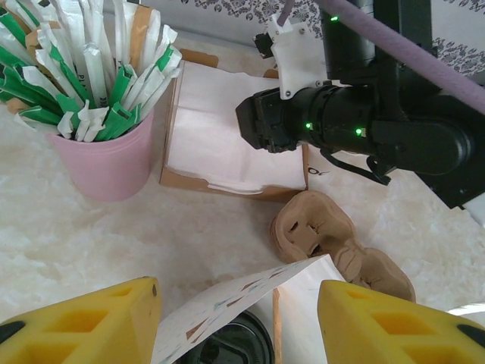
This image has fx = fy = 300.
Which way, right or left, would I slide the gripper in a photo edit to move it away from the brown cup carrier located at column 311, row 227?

left

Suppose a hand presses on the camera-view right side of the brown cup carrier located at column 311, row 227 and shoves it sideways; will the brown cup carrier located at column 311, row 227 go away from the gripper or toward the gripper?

toward the gripper

